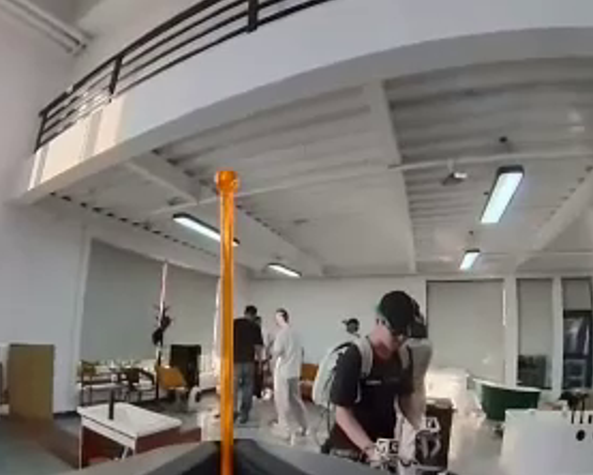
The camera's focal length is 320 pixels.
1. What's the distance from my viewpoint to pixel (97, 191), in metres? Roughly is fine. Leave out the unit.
3.42
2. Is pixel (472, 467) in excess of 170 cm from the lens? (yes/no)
yes
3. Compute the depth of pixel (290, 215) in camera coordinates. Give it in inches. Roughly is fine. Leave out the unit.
163
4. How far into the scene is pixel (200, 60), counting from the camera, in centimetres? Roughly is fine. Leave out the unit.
194
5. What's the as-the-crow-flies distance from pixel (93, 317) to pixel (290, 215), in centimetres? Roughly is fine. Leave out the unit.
307
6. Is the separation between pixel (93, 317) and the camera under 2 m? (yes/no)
no
